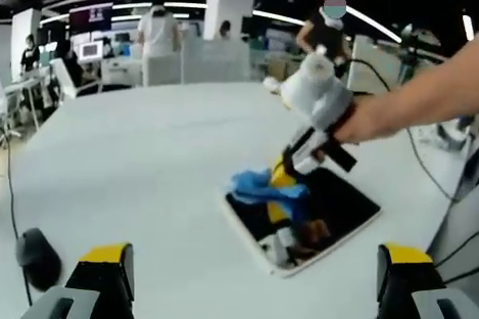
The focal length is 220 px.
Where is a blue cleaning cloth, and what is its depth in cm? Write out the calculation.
Location: (250, 186)
Edges: (232, 176), (302, 204)
Size in the image = √((302 − 232)² + (204 − 176)²) = 75 px
True size ≈ 12.0 cm
Depth = focal length × true size / size in the image = 220 × 12.0 / 75 = 35.2 cm
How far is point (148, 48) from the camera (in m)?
2.112
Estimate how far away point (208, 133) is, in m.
0.546
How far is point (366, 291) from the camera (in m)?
0.189
